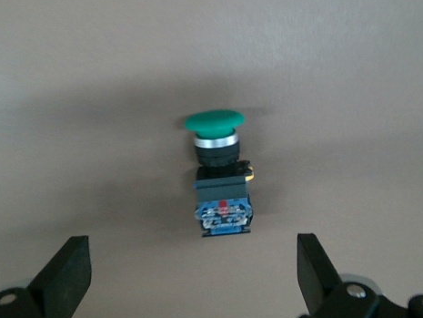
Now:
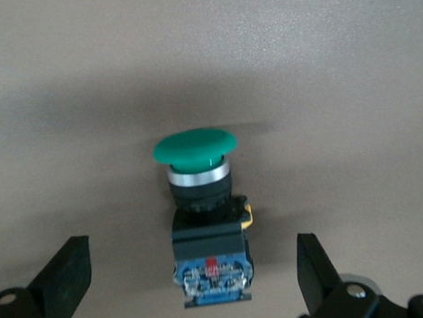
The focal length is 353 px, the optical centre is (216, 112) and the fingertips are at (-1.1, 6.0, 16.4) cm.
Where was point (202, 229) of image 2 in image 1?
[217, 180]
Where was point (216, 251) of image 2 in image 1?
[227, 195]
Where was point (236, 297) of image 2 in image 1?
[240, 230]
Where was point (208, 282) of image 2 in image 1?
[220, 218]
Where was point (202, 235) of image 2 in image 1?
[217, 184]
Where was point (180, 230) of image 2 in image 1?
[201, 180]
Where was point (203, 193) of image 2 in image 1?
[218, 153]
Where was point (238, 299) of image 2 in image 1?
[241, 232]
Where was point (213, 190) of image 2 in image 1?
[226, 152]
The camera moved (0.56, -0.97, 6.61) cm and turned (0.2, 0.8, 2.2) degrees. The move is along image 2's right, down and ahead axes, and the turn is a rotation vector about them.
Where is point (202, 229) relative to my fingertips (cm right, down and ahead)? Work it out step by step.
Match in image 1: (217, 180)
Lens distortion: small
Without the rotation = (217, 180) rotated by (-0.2, -0.8, -2.2) degrees = (215, 181)
Shift in y = 181 - 229 = -48 px
Pixels from centre = 181 - 112 = 69 px
Depth = (focal length * move down - pixels from centre * move ahead) / shift = (353 * (-0.97) - 69 * 6.61) / (-48) = (-342.41 - 456.09) / (-48) = -798.5 / (-48) = 16.6 cm
Right of the camera = (x - centre x) * depth / focal length = (202 - 216) * 16.6 / 353 = -0.7 cm
Down from the camera = (y - centre y) * depth / focal length = (229 - 112) * 16.6 / 353 = 5.5 cm
From the fingertips = (right, down, depth) - fingertips = (-0.7, 5.5, 16.6) - (-1.1, 6.0, 16.4) = (0.4, -0.5, 0.2) cm
Would closing now pinch that exact spot? yes
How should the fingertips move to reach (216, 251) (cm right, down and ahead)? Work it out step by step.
Match in image 1: (227, 195)
Lens distortion: small
Without the rotation = (227, 195) rotated by (-0.2, -0.8, -2.2) degrees = (225, 196)
Shift in y = 196 - 251 = -55 px
Pixels from centre = 196 - 112 = 84 px
Depth = (focal length * move down - pixels from centre * move ahead) / shift = (353 * (-0.97) - 84 * 6.61) / (-55) = (-342.41 - 555.24) / (-55) = -897.65 / (-55) = 16.3 cm
Right of the camera = (x - centre x) * depth / focal length = (216 - 216) * 16.3 / 353 = 0.0 cm
Down from the camera = (y - centre y) * depth / focal length = (251 - 112) * 16.3 / 353 = 6.4 cm
From the fingertips = (right, down, depth) - fingertips = (0.0, 6.4, 16.3) - (-1.1, 6.0, 16.4) = (1.1, 0.4, -0.1) cm
Would closing now pinch that exact spot? yes
